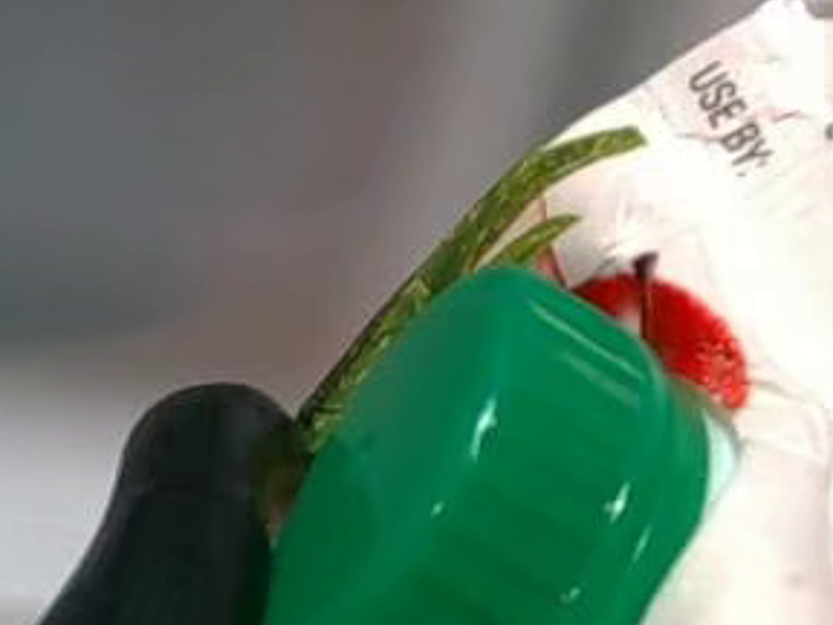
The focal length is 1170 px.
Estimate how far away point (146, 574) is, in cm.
6.7
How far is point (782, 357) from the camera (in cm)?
7.2
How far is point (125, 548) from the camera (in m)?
0.070
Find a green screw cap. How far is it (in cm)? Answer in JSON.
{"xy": [501, 499], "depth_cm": 6.1}
